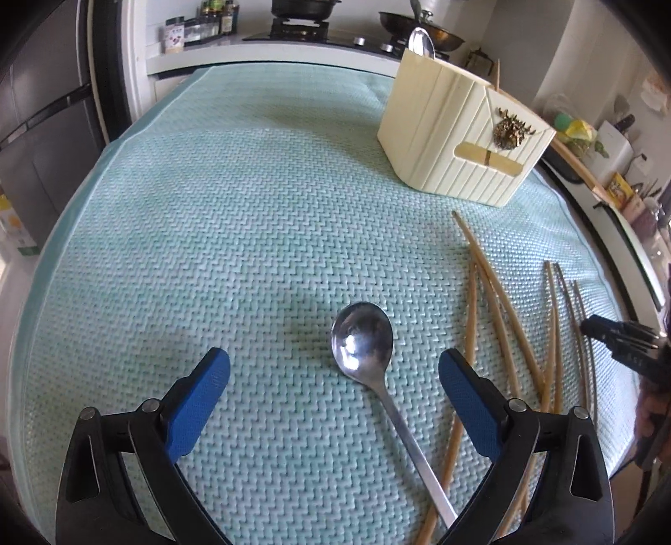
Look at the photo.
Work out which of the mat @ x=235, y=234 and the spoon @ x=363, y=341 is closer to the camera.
spoon
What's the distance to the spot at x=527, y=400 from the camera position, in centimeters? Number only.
13.3
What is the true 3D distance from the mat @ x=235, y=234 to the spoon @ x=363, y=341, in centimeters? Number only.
11.4
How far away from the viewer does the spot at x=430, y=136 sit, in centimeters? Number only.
19.1
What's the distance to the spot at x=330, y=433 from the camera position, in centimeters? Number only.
11.5
